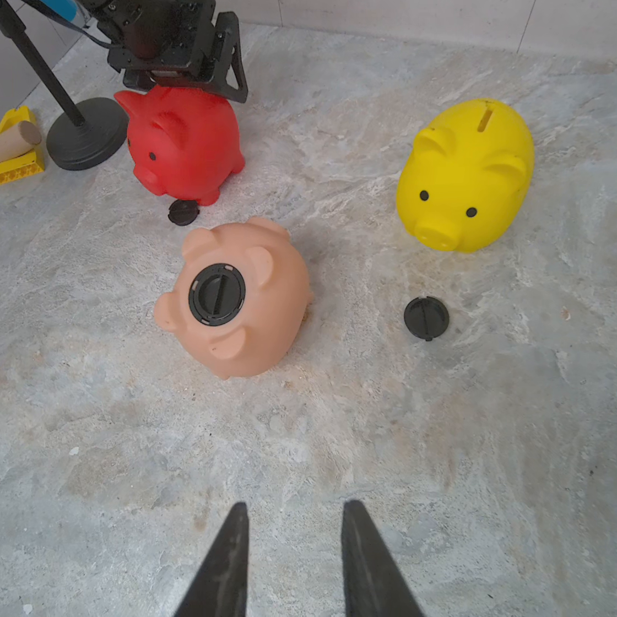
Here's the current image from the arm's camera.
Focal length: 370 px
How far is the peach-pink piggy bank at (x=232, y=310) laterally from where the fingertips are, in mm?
left 46

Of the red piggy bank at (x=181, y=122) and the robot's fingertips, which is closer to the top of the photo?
the red piggy bank at (x=181, y=122)

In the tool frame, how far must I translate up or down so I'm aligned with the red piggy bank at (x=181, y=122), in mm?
up 75

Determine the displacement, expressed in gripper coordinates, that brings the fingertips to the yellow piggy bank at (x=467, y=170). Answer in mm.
right 124, then up 49, then forward 222

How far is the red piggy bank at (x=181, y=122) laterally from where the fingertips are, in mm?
left 113

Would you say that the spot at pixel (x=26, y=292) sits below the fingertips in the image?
nope

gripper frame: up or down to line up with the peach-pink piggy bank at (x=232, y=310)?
down

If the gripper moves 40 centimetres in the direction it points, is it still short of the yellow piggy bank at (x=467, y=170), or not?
nope

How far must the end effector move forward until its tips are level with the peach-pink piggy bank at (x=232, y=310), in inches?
6.7

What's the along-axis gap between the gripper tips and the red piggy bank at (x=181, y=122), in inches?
13.1

